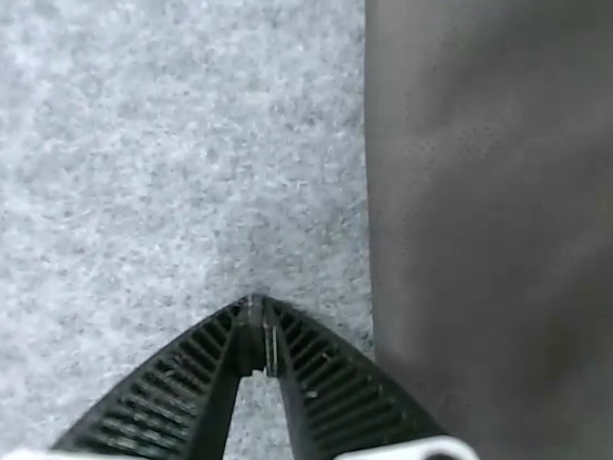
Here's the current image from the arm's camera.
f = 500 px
Operator: Can you tell how far point (29,64) is from the camera? Use cm.
Robot: 10.4
Operator: Using depth, how far is point (506,395) from point (530,122)? Use cm.
Robot: 6.4
Operator: What is the distance between the camera and point (530,122)? Use cm.
Robot: 10.9
